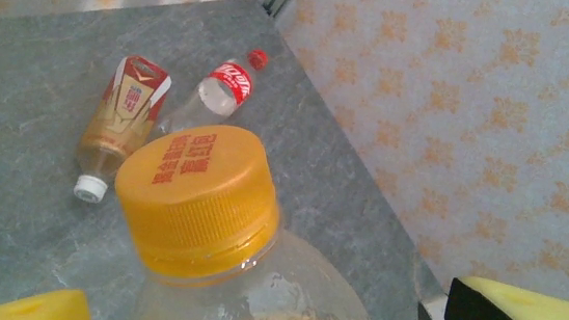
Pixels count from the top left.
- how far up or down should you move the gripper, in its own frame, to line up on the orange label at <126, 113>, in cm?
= down: 9.2
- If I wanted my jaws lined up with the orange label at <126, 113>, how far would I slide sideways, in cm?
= left: 15.8
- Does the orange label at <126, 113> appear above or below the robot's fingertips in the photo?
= above
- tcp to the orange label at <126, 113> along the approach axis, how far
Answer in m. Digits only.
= 0.357
